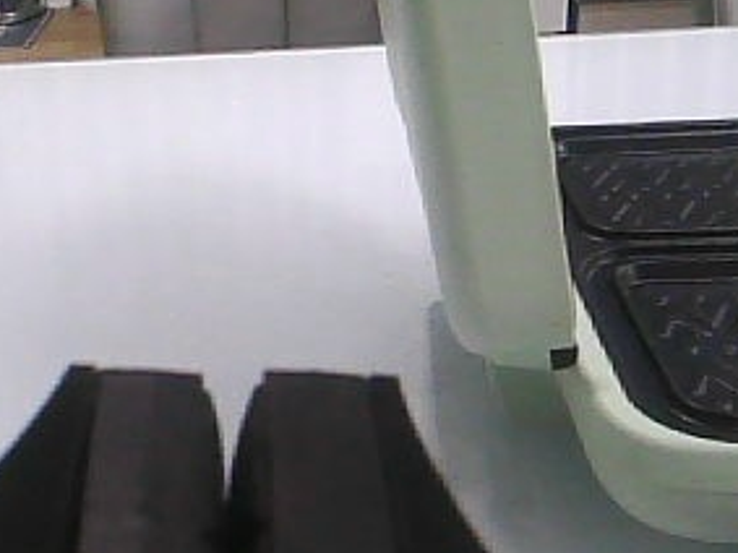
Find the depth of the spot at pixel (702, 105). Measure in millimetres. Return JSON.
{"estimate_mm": 786}
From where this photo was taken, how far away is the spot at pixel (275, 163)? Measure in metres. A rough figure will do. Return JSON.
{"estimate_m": 0.72}
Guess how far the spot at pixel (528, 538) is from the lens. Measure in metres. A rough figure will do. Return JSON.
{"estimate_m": 0.43}
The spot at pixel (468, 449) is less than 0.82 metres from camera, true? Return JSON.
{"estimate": true}
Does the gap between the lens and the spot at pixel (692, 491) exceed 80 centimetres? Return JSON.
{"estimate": false}
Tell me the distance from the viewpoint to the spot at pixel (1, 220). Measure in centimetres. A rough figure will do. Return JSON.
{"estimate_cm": 66}
